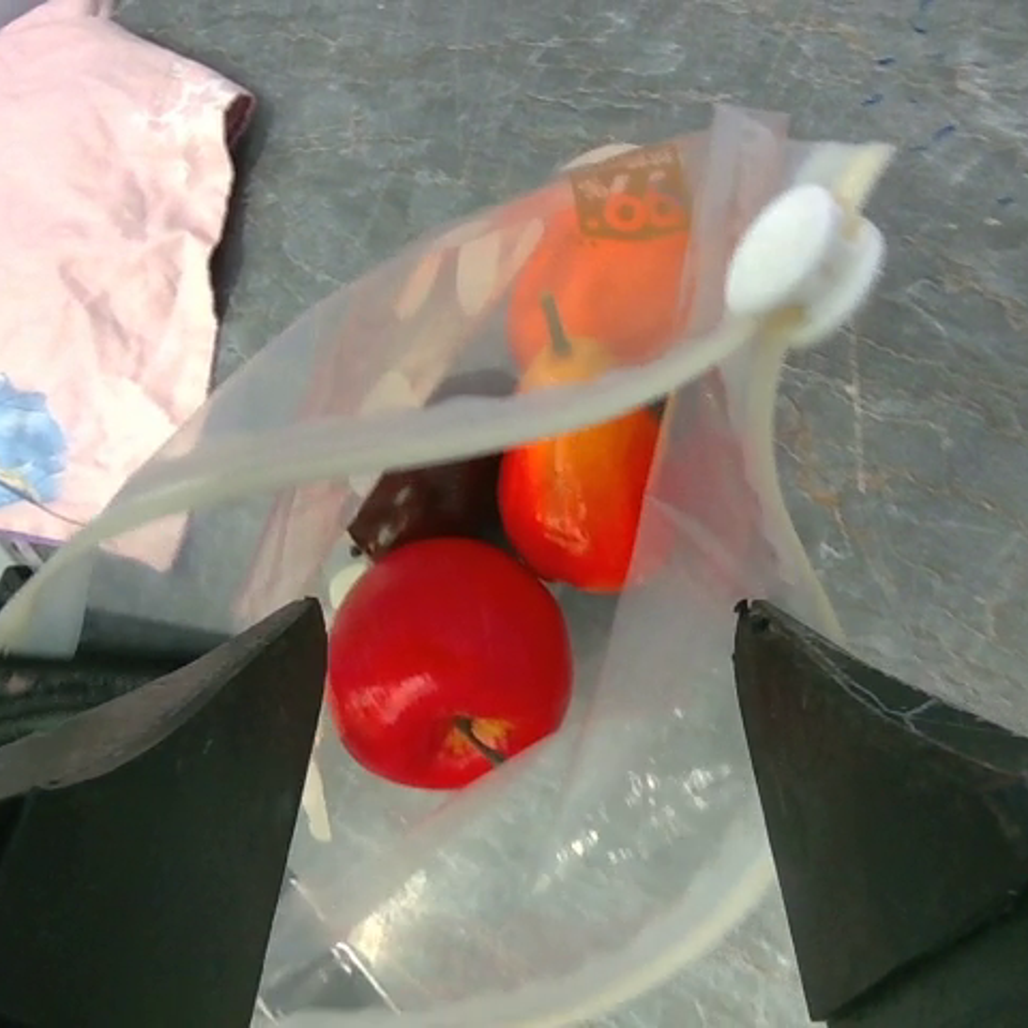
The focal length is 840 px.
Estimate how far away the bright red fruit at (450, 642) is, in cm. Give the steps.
Physical size ≈ 7.3 cm
Edges: (450, 538), (450, 787)
Size in the image = 787 − 538 = 249 px
Depth = focal length × physical size / size in the image = 840 × 7.3 / 249 = 24.6 cm
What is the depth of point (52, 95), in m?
0.428
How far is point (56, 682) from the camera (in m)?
0.114
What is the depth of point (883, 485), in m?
0.288
